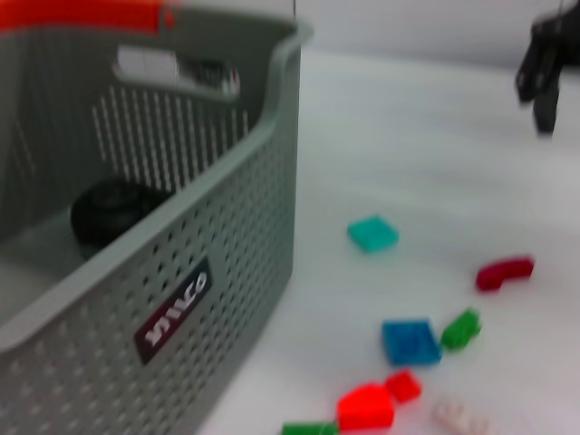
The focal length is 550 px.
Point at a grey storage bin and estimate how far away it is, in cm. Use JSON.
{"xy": [194, 278], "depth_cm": 26.6}
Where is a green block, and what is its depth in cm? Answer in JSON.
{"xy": [464, 328], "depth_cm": 36.6}
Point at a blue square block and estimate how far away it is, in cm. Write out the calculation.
Pixel: (410, 343)
Edges: (384, 344), (437, 342)
Apparent size = √((437 - 384)² + (344 - 342)²) = 53 px
True size ≈ 3.4 cm
Depth = focal length · true size / apparent size = 550 · 3.4 / 53 = 35.3 cm
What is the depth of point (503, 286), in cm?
41.7
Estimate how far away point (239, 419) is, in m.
0.326
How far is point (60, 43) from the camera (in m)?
0.430
